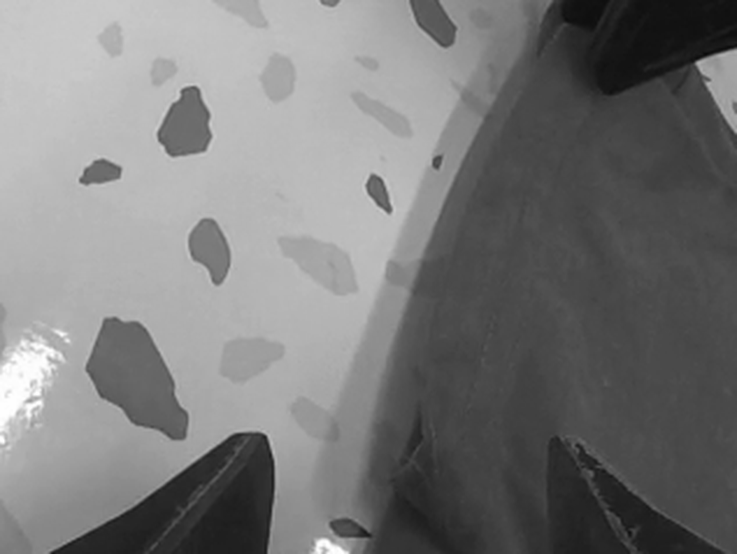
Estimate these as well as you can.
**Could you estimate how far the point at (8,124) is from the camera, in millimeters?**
177 millimeters.

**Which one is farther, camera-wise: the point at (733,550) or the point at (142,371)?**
The point at (733,550).

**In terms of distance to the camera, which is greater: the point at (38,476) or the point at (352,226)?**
The point at (352,226).

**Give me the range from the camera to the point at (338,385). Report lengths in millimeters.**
190 millimeters.

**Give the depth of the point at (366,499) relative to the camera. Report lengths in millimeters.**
182 millimeters.

